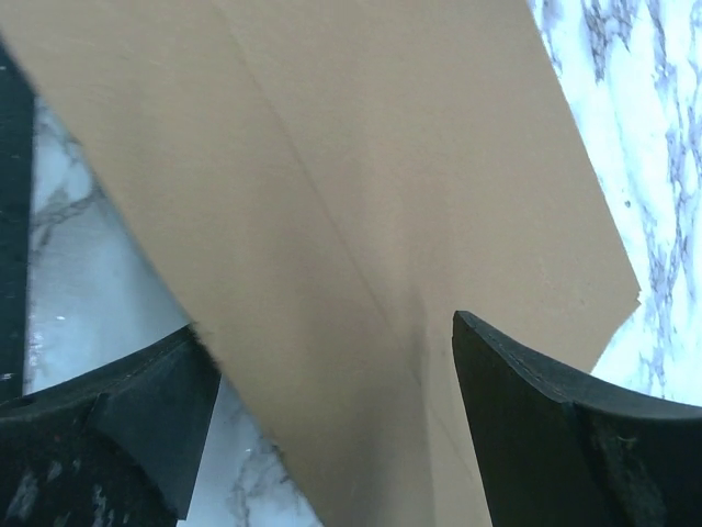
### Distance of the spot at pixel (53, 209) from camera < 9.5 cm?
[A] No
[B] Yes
A

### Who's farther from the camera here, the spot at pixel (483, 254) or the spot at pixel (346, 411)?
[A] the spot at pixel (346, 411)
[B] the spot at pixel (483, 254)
B

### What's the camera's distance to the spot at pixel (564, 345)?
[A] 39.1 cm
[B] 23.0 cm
B

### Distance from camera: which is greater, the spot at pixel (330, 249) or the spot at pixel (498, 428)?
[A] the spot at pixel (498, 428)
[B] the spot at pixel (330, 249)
B

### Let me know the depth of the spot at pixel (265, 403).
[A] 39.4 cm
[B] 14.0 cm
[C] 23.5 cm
B

